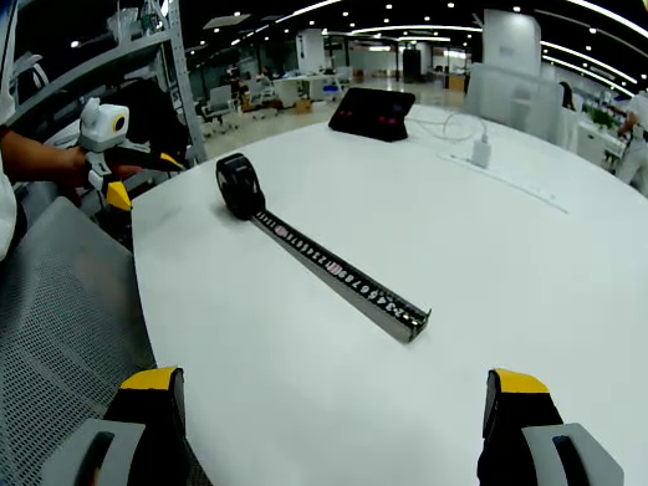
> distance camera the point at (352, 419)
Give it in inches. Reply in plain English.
Looking through the camera, the point at (352, 419) is about 5.8 inches away.
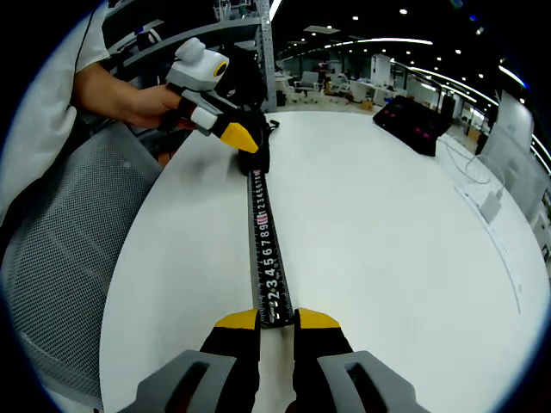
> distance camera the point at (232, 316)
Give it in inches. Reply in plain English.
Looking through the camera, the point at (232, 316) is about 3.5 inches away.
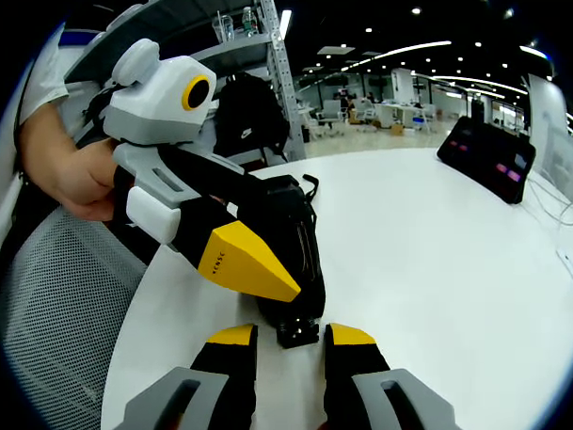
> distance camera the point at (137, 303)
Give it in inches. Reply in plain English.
Looking through the camera, the point at (137, 303) is about 6.5 inches away.
